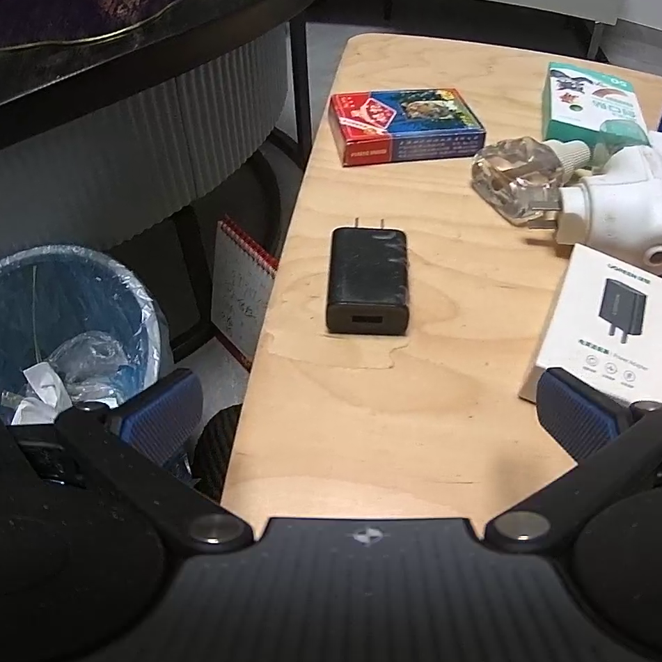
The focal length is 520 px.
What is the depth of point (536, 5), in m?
1.172
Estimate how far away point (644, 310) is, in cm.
20.7
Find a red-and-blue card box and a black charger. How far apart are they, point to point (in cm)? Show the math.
Red-and-blue card box: at (405, 127), depth ≈ 31.1 cm
Black charger: at (367, 288), depth ≈ 21.8 cm
Difference across the image ≈ 9.5 cm
Depth difference = 31.1 - 21.8 = 9.3 cm
Distance = sqrt(difference across the image^2 + depth difference^2) = sqrt(9.5^2 + 9.3^2) = 13.3 cm
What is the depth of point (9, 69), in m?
0.287
